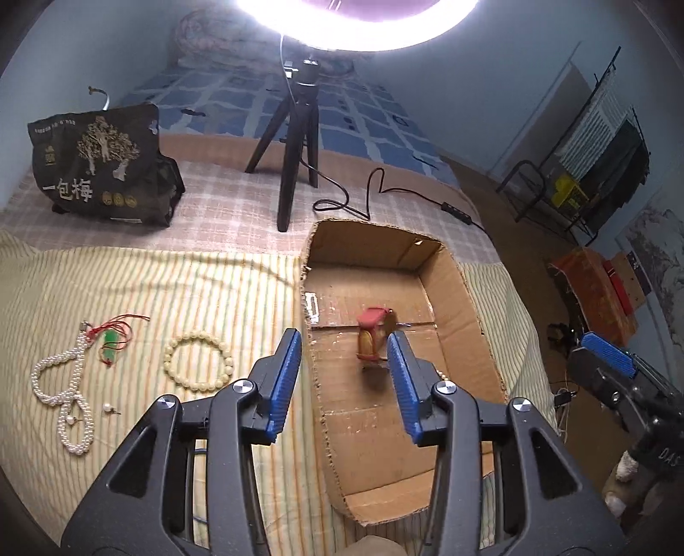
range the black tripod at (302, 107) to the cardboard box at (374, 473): 0.371 m
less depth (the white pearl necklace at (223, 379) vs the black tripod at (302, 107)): the white pearl necklace
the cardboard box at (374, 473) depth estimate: 0.178 m
